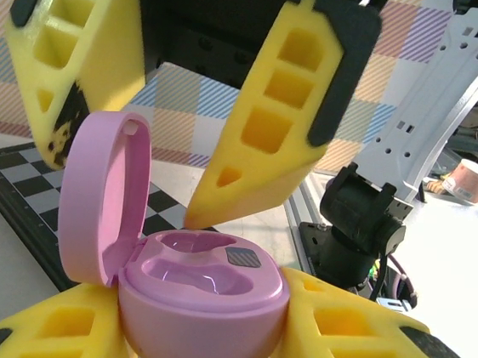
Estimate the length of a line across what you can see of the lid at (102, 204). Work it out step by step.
True size ≈ 3.5 cm
Opposite edges: (93, 282), (113, 112)
Size in the image = √((113 - 93)² + (282 - 112)²) = 171 px
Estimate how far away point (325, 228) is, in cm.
52.2
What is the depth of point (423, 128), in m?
0.33
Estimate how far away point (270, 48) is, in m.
0.08
